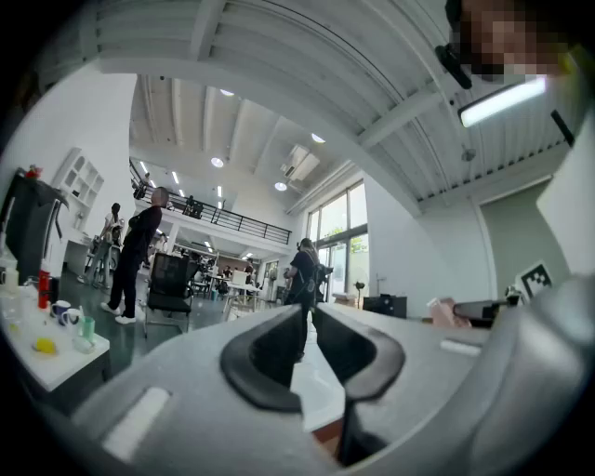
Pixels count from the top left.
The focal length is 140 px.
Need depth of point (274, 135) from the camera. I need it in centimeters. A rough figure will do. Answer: 437 centimeters.
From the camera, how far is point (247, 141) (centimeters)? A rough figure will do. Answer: 479 centimeters.
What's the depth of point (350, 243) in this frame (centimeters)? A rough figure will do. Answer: 404 centimeters.
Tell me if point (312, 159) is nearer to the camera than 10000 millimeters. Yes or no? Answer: Yes.
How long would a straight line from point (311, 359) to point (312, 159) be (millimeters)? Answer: 5117 millimeters.
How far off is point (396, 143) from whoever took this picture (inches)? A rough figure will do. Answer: 53 inches.
